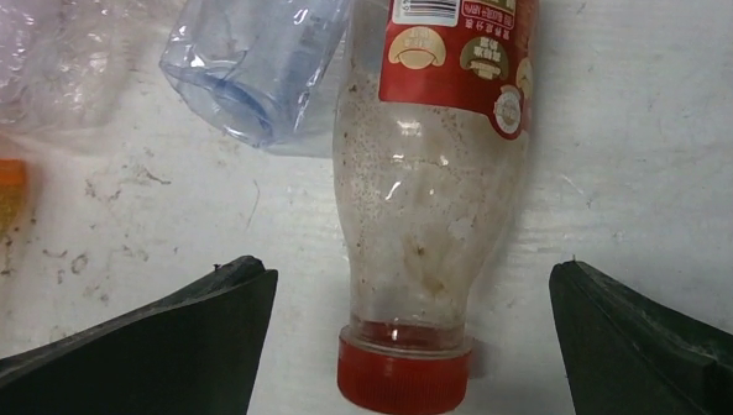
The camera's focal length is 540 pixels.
I need the actual distance from the spot at 226,214 to the spot at 15,129, not the on-screen one. Give it in inches. Return JSON. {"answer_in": 3.7}
I need the actual distance from the spot at 126,190 to the spot at 229,343, not the on-screen one. Give it in inches. Return JSON. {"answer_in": 5.4}
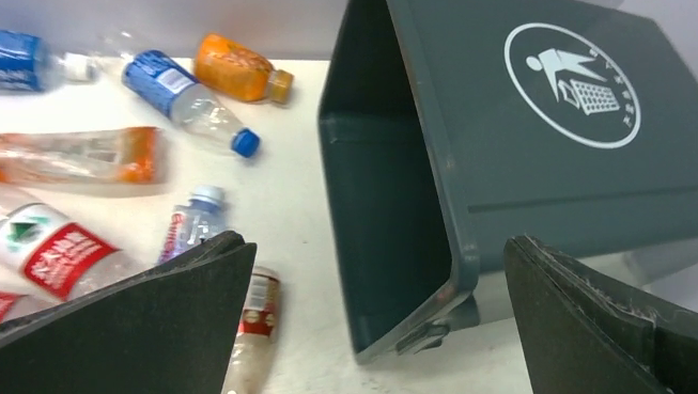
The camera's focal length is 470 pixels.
I need the actual distance from the spot at 553,362 to the spot at 545,24, not the on-screen one. Give it in inches. Return JSON. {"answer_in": 14.3}
I need the actual distance from the spot at 236,297 to the spot at 123,81, not the on-screen one. Give it in inches. Return JSON. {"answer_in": 19.7}
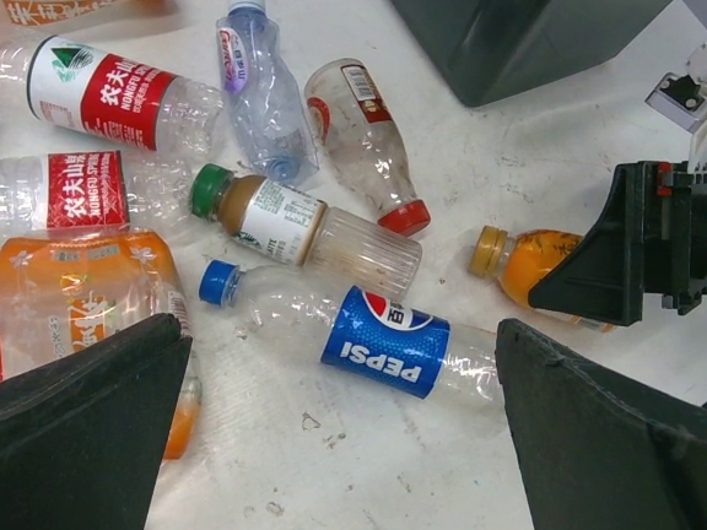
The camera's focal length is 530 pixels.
I need the actual distance from the spot at 138,460 to the spot at 403,165, not the on-screen one. Give it in inches. Return JSON. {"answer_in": 13.4}
I need the actual distance from the spot at 435,178 to the spot at 255,317, not the on-screen one. Give it in inches. Return JSON. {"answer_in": 8.2}
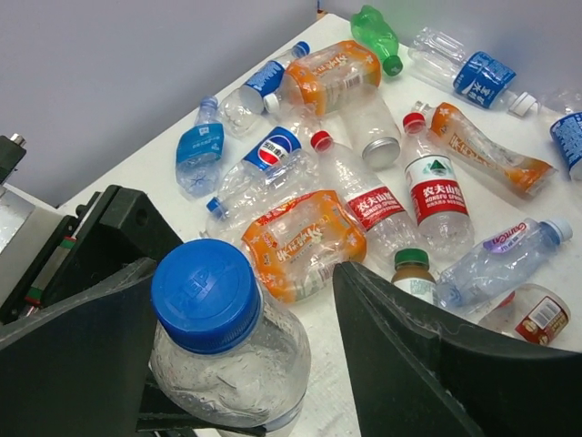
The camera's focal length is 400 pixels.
I need the actual distance from the spot at 375,191 to the spot at 145,38, not the on-screen one. Give it in inches. Return JSON. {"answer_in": 17.5}
I need the actual distance from the spot at 457,128 to the spot at 344,313, not the on-screen one. Give it in inches. Return JSON. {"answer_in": 20.6}
